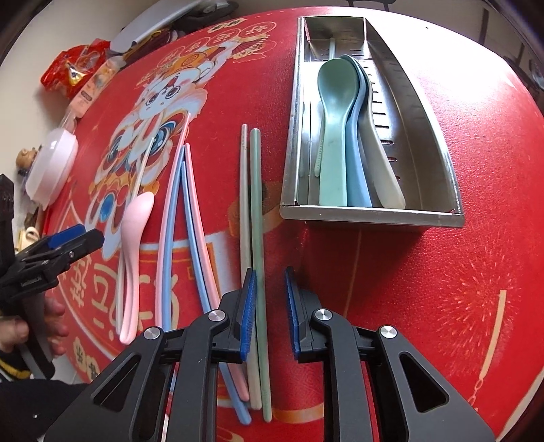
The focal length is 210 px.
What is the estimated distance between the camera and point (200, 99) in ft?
0.697

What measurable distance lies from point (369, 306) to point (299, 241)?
2.39 inches

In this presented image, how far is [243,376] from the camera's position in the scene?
0.370 feet

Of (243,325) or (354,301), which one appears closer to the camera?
(243,325)

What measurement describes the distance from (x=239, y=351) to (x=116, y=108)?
513 millimetres

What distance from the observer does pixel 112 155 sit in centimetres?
24.6

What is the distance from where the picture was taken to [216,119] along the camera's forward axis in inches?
7.49

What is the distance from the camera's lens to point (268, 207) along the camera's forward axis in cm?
14.6

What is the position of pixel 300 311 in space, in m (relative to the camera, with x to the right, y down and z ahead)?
(0.013, 0.035, 0.081)

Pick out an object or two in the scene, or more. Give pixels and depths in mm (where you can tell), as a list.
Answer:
- steel utensil tray [442,163]: 81 mm
- white lidded bowl [51,170]
- green spoon [335,112]: 131 mm
- green chopstick [257,218]: 141 mm

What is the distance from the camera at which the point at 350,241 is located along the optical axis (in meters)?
0.123

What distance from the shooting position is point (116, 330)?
0.155 meters

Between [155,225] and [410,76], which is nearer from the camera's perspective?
[410,76]

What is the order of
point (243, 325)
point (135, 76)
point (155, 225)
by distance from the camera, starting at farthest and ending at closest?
point (135, 76) → point (155, 225) → point (243, 325)

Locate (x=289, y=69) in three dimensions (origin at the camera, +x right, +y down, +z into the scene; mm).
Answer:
(24, -177, 188)

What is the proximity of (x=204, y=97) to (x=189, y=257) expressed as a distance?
0.619 ft

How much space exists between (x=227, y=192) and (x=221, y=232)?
0.032 metres

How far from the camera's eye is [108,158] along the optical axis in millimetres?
249
